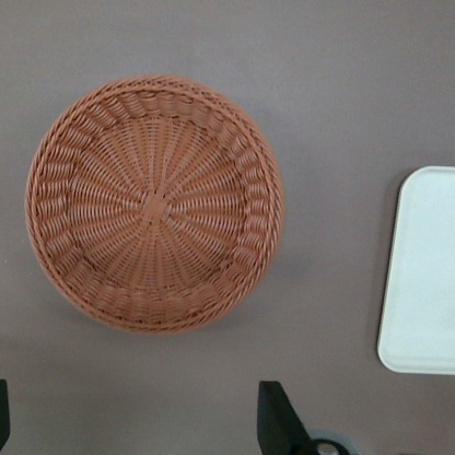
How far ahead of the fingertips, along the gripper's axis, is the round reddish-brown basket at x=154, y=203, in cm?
37.3 centimeters or so.
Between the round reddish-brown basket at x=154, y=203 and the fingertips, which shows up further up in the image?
In the image, the round reddish-brown basket at x=154, y=203 appears further up.
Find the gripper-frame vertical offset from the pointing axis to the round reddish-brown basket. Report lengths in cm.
Target offset 4.9 centimeters up.
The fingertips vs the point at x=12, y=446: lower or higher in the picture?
In the picture, the fingertips appear higher than the point at x=12, y=446.
